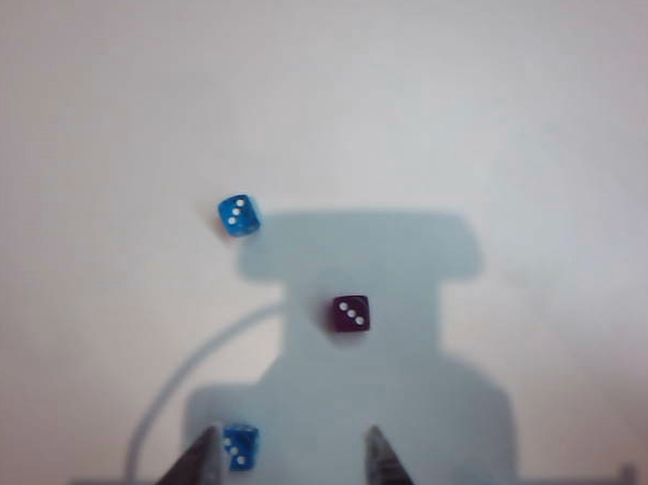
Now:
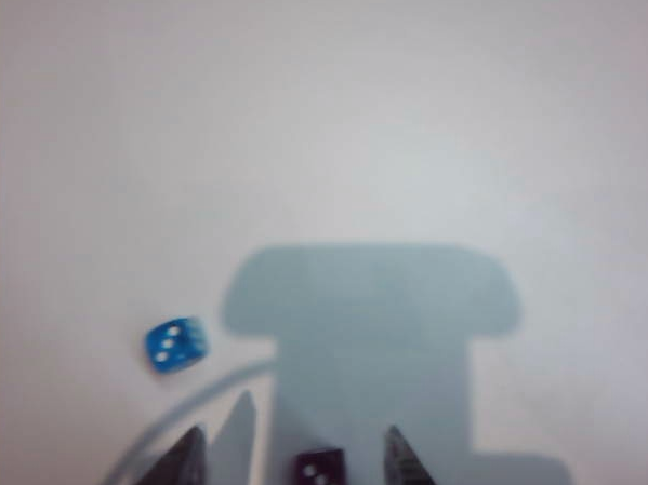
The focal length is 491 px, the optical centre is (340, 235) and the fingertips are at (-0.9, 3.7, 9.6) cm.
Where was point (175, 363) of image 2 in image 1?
[239, 229]
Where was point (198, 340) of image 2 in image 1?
[257, 213]
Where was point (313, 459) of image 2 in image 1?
[345, 299]
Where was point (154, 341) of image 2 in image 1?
[225, 209]
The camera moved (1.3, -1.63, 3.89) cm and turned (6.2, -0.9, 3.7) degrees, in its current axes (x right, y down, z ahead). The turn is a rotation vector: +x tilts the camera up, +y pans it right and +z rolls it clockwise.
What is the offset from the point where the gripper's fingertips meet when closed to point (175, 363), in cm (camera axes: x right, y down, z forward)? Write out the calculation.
In image 1: (239, 229)
Lens distortion: small
Corrected for the turn = (239, 229) rotated by (-6.2, 0.9, -3.7) degrees = (248, 288)
Parallax in y = 288 - 363 = -75 px
Pixels from centre = 288 - 235 = 53 px
Depth = (focal length · move down - pixels from centre · move ahead) / parallax = (491 · (-1.63) - 53 · 3.89) / (-75) = (-800.33 - 206.17) / (-75) = -1006.5 / (-75) = 13.4 cm
Right of the camera = (x - centre x) · depth / focal length = (175 - 340) · 13.4 / 491 = -4.5 cm
Down from the camera = (y - centre y) · depth / focal length = (363 - 235) · 13.4 / 491 = 3.5 cm
Offset = (right, down, depth) - fingertips = (-4.5, 3.5, 13.4) - (-0.9, 3.7, 9.6) = (-3.6, -0.2, 3.8) cm
Would the fingertips close on that exact spot? no
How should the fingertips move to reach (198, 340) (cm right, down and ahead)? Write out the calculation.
In image 1: (257, 213)
Lens distortion: small
Corrected for the turn = (257, 213) rotated by (-6.2, 0.9, -3.7) degrees = (265, 271)
Parallax in y = 271 - 340 = -69 px
Pixels from centre = 271 - 235 = 36 px
Depth = (focal length · move down - pixels from centre · move ahead) / parallax = (491 · (-1.63) - 36 · 3.89) / (-69) = (-800.33 - 140.04) / (-69) = -940.37 / (-69) = 13.6 cm
Right of the camera = (x - centre x) · depth / focal length = (198 - 340) · 13.6 / 491 = -3.9 cm
Down from the camera = (y - centre y) · depth / focal length = (340 - 235) · 13.6 / 491 = 2.9 cm
Offset = (right, down, depth) - fingertips = (-3.9, 2.9, 13.6) - (-0.9, 3.7, 9.6) = (-3.0, -0.8, 4.0) cm
Would the fingertips close on that exact spot? no
